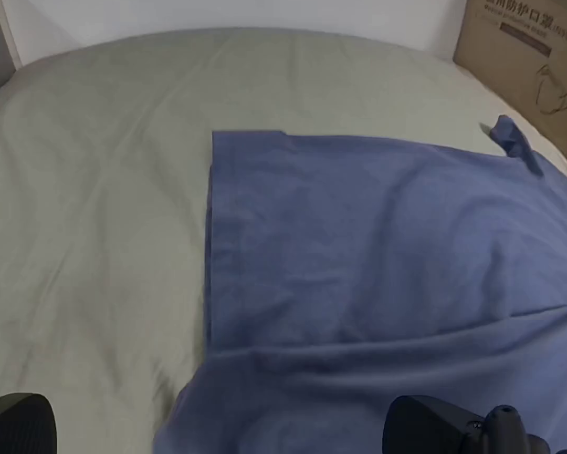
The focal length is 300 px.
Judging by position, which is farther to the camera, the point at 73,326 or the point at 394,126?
the point at 394,126

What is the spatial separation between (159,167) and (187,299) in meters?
0.145

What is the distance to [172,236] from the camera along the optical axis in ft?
0.689

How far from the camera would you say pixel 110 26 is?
0.670m

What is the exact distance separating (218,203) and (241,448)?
177 mm

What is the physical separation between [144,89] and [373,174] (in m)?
0.349

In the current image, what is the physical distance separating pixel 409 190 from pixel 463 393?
19.0cm

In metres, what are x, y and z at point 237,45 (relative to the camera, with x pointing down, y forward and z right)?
(-0.405, 0.585, -0.083)

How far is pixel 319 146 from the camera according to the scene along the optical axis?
308 millimetres

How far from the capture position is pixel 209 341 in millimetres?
161

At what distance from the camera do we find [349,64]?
0.555 metres

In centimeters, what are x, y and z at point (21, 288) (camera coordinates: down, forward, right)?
(4.3, 15.9, -19.3)

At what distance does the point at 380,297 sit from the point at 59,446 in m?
0.224

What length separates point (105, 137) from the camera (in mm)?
295

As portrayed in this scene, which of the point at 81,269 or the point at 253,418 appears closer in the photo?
the point at 253,418

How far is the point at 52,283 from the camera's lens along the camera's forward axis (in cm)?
16.7

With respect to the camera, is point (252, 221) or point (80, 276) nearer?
point (80, 276)

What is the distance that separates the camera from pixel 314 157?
297mm

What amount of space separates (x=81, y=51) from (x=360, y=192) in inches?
33.81

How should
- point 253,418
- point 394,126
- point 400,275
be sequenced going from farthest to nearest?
point 394,126 > point 400,275 > point 253,418

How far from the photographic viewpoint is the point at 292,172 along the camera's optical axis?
0.905 ft

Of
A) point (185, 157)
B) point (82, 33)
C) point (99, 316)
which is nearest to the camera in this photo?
point (99, 316)

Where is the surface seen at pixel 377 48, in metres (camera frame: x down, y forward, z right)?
(-0.499, 0.735, 0.283)
